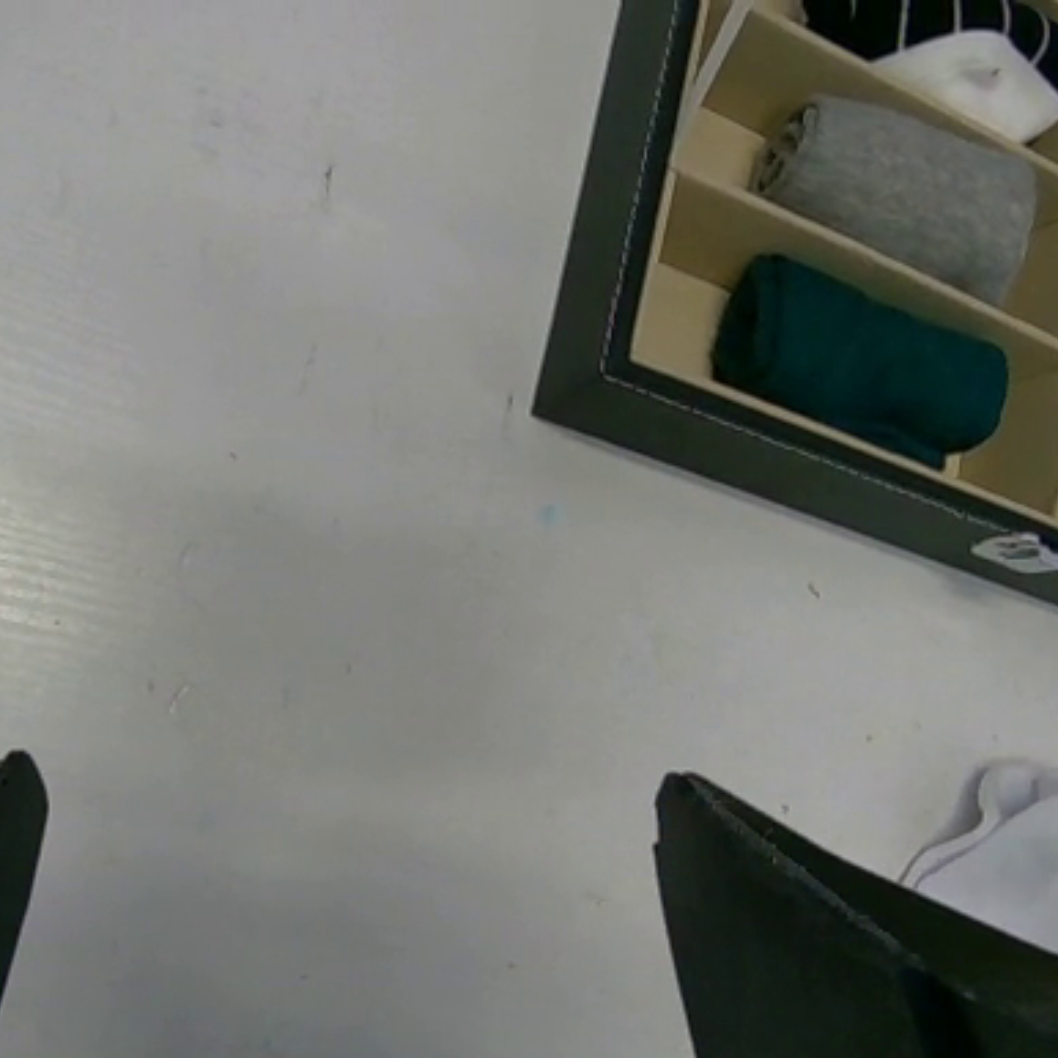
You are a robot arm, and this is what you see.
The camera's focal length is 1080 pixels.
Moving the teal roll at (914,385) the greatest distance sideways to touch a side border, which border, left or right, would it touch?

left

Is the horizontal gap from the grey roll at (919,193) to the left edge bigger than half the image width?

yes

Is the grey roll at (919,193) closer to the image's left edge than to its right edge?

no

